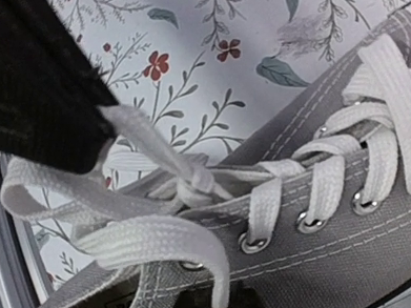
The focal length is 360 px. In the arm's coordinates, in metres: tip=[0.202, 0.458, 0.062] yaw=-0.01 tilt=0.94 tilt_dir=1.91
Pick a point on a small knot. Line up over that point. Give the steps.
Small knot: at (196, 182)
Spot straight below the gripper: (217, 303)
Gap right in the image ≈ 0.008 m, ignoring height (the point only appears left of the landing spot because of the viewpoint)
Gap up in the image ≈ 0.030 m
Image right, in the arm's axes = (cos(yaw), sin(yaw)) = (cos(-0.01), sin(-0.01)) = (1.000, -0.010)
Image up, in the arm's axes = (-sin(yaw), cos(yaw)) = (0.010, 1.000)
Move = gap right · image right + gap up · image up = 0.008 · (1.000, -0.010) + 0.030 · (0.010, 1.000) = (0.008, 0.030) m
New position = tip + move = (0.202, 0.458) + (0.008, 0.030) = (0.210, 0.488) m
Distance to move = √(0.008² + 0.030²) = 0.031 m
Lined up before the move (within 0.02 m)? 0.031 ≥ 0.02, so no
